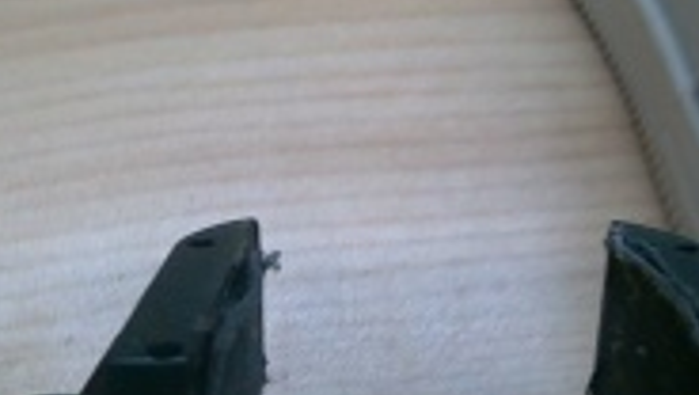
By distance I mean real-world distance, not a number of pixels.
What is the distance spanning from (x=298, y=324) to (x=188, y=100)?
4.9cm

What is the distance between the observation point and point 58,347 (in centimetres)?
12.6

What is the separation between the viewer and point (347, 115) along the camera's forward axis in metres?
0.153

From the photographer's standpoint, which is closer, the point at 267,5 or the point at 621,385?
the point at 621,385

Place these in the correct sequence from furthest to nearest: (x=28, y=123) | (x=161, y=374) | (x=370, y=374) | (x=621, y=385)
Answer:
(x=28, y=123) → (x=370, y=374) → (x=621, y=385) → (x=161, y=374)

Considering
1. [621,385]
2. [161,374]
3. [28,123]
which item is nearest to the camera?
[161,374]

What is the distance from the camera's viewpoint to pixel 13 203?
14.0cm

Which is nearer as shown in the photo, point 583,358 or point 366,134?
point 583,358

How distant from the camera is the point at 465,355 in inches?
5.09

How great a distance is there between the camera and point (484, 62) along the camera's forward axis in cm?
16.2

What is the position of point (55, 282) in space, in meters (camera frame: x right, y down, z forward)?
(-0.047, 0.014, 0.132)

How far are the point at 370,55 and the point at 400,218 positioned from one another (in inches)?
1.46

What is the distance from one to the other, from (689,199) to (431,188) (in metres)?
0.043

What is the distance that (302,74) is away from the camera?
0.158 m

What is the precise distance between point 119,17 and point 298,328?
0.246 ft

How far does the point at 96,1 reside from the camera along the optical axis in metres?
0.165

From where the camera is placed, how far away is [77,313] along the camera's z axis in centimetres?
13.0

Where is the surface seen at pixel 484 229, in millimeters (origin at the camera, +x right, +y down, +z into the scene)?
(23, 6, 142)

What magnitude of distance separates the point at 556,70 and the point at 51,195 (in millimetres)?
96

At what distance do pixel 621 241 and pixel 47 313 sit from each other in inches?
3.44

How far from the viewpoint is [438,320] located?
0.434ft

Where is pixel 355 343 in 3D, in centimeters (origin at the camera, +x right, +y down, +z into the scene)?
(0.1, 2.3, 12.9)

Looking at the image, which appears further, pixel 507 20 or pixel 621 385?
pixel 507 20
